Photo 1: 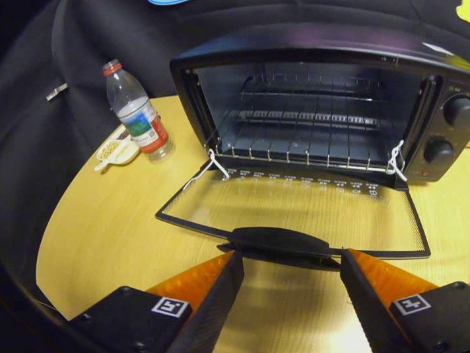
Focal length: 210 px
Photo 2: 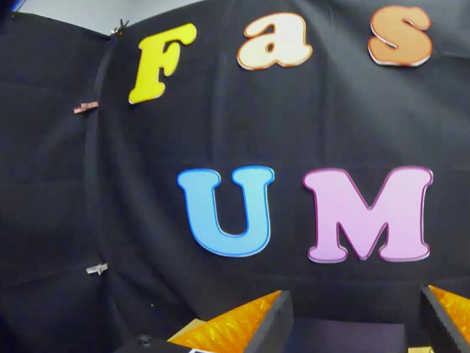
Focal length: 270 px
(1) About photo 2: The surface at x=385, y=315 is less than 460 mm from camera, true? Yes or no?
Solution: no
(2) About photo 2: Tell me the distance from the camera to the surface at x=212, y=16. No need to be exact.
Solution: about 850 mm
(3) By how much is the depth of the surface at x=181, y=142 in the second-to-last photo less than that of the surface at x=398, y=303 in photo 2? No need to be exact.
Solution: 246 mm
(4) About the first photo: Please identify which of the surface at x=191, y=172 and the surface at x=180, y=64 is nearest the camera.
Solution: the surface at x=180, y=64
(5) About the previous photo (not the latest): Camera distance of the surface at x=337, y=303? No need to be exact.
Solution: about 165 mm
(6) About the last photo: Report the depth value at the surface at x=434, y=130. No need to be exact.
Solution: about 562 mm
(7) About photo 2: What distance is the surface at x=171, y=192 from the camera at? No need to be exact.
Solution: about 943 mm
